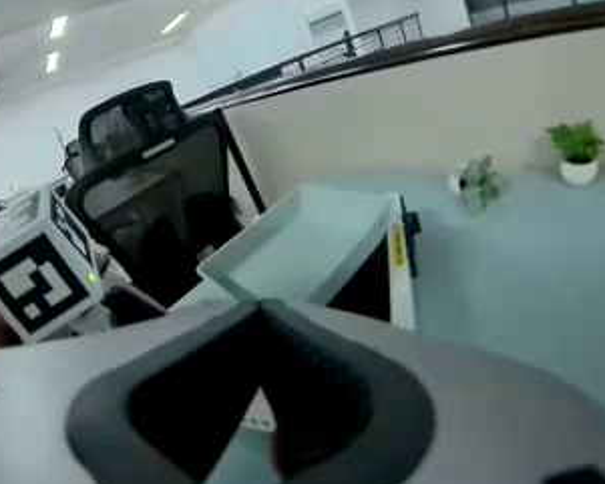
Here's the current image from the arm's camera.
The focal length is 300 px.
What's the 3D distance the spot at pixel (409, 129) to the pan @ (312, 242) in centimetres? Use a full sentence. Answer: distance from the spot at pixel (409, 129) to the pan @ (312, 242) is roughly 38.3 centimetres
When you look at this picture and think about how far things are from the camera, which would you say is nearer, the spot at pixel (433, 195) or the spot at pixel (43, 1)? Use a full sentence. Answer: Between the spot at pixel (433, 195) and the spot at pixel (43, 1), the one more in the foreground is the spot at pixel (433, 195).
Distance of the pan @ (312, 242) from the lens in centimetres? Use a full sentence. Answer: Along the camera's viewing axis, the pan @ (312, 242) is 40.6 centimetres out.
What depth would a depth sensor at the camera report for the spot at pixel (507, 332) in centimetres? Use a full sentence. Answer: The distance from the camera to the spot at pixel (507, 332) is 31.9 centimetres.
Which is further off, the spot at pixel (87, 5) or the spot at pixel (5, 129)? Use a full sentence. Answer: Comparing how far the spot at pixel (87, 5) and the spot at pixel (5, 129) are from the camera, the farther is the spot at pixel (5, 129).
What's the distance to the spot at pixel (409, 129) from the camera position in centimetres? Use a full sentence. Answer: The camera is separated from the spot at pixel (409, 129) by 61.5 centimetres.
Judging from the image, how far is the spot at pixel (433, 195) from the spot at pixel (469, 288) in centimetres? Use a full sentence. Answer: The spot at pixel (469, 288) lies at a distance from the spot at pixel (433, 195) of about 24.1 centimetres.
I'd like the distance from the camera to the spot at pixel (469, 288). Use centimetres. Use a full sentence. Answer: Relative to the camera, the spot at pixel (469, 288) sits at a depth of 38.4 centimetres.
